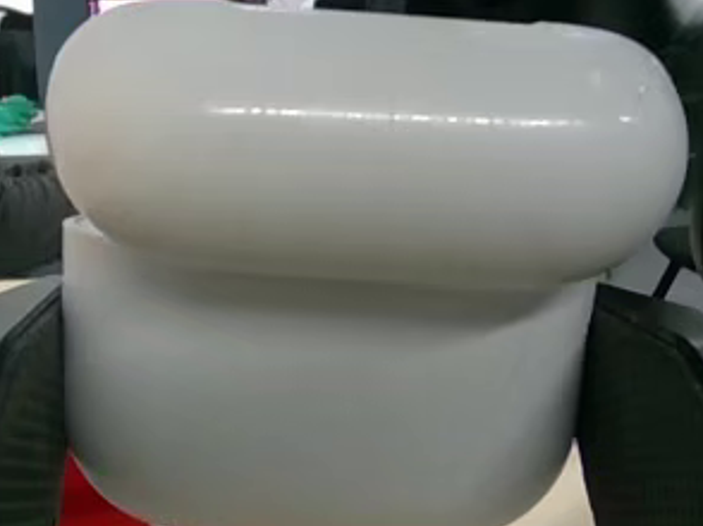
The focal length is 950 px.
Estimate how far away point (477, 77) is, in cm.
7.9
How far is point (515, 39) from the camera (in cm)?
8.3
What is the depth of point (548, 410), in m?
0.089
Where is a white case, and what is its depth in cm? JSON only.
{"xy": [364, 273], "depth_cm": 8.3}
